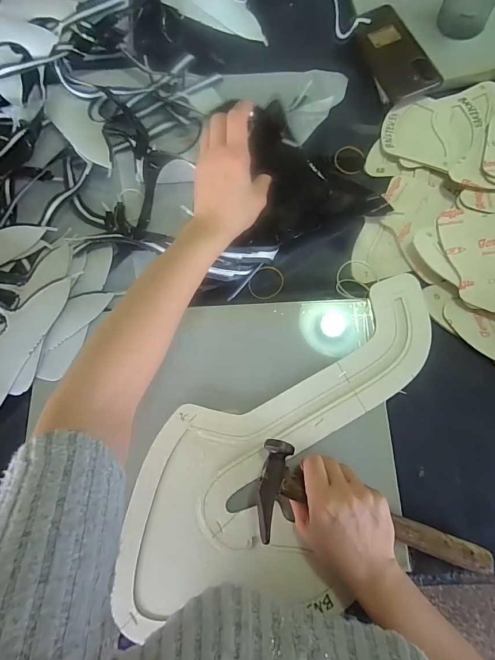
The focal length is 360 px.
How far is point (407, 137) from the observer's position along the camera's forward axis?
1.618 ft

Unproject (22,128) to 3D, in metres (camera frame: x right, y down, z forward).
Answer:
(-0.327, -0.293, 0.522)

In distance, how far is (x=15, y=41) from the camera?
547 millimetres

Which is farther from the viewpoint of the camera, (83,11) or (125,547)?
(83,11)

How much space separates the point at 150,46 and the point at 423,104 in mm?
431

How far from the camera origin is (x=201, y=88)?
0.540m

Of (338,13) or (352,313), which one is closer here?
(352,313)

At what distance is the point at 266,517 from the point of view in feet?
1.089

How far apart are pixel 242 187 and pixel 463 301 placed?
0.962ft

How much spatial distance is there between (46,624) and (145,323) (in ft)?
0.671

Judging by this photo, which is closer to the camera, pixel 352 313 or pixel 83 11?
pixel 352 313

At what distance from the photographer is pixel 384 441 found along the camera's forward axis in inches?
15.35

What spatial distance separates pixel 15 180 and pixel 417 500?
2.144 feet

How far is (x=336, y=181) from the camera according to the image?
476mm

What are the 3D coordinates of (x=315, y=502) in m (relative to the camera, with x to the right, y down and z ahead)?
(0.062, 0.155, 0.326)

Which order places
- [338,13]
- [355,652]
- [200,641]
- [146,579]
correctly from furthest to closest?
[338,13] > [146,579] > [355,652] > [200,641]

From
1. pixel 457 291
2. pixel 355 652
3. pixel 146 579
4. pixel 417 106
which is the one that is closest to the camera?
pixel 355 652

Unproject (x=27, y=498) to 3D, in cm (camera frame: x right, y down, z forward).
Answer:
(-13.3, 10.2, 22.2)

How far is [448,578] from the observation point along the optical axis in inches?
14.51

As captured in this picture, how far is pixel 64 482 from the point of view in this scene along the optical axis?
23.0 cm

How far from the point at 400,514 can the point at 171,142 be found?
552mm

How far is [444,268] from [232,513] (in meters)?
0.370

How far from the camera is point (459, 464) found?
396mm
